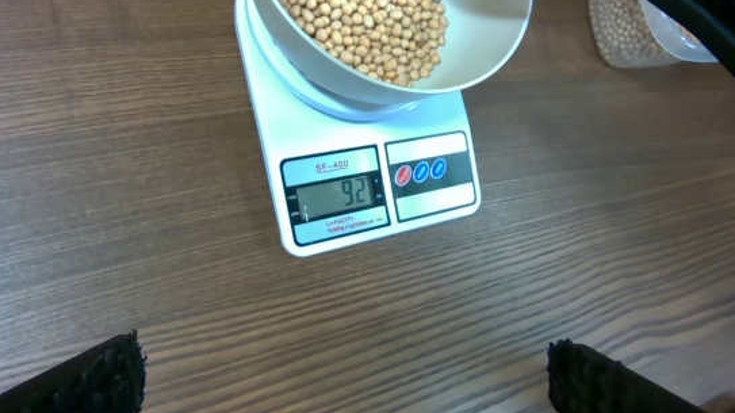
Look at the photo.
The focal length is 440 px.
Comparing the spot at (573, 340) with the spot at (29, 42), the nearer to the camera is the spot at (29, 42).
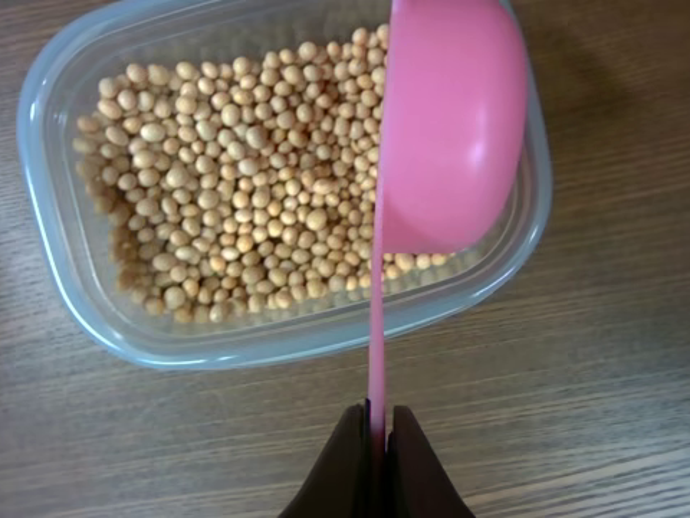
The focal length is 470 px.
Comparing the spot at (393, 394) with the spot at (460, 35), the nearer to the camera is the spot at (460, 35).
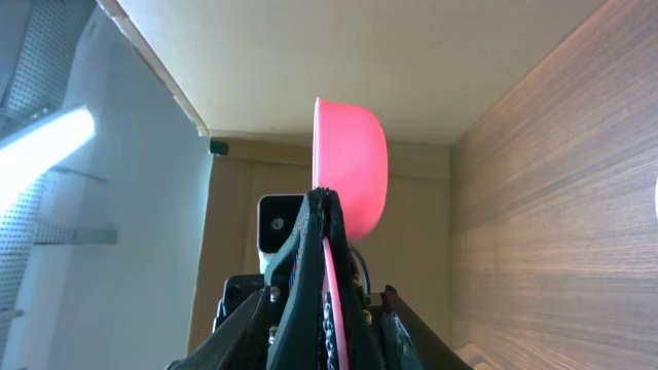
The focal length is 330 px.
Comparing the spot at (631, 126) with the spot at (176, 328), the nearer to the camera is the spot at (631, 126).
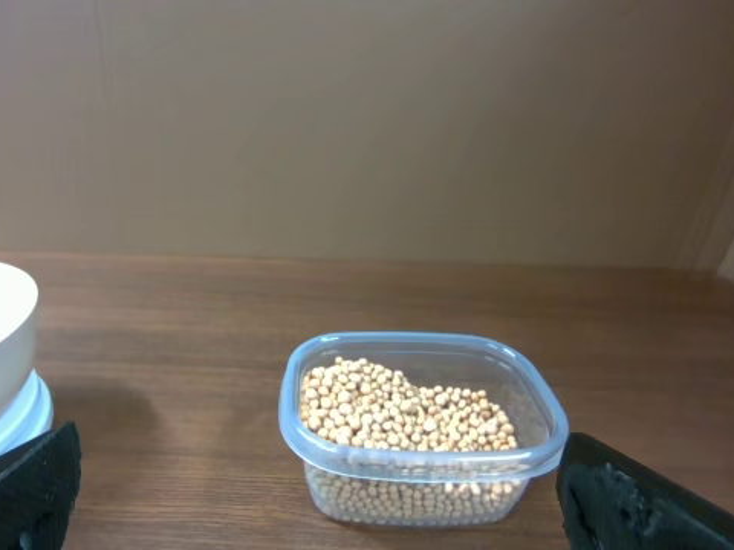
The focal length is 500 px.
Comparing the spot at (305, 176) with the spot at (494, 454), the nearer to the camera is the spot at (494, 454).
